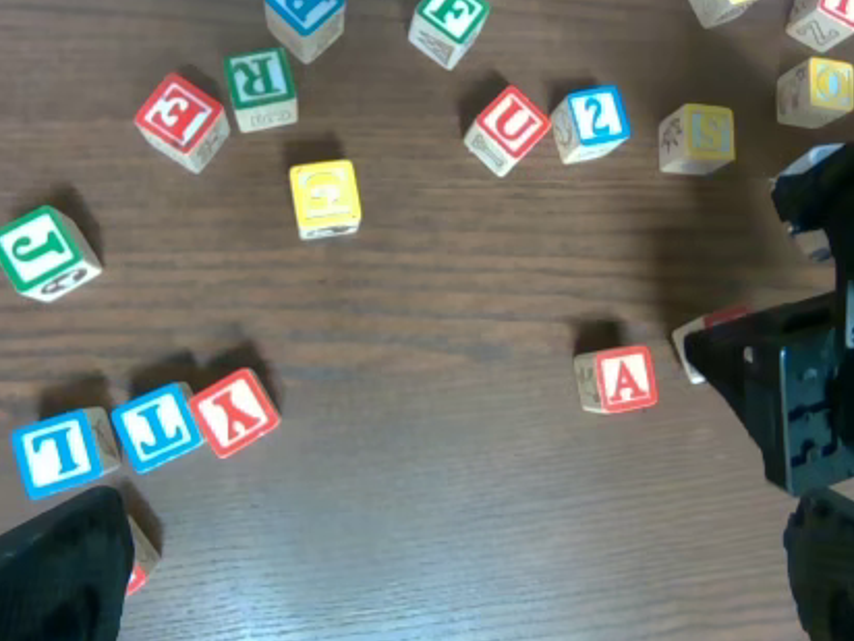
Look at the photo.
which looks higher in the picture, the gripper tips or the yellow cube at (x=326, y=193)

the yellow cube at (x=326, y=193)

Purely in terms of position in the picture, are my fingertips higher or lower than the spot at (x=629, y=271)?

lower

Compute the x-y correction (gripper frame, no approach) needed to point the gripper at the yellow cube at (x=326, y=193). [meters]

0.060 m left / 0.029 m down

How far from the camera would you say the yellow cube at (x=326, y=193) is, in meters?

approx. 0.321 m

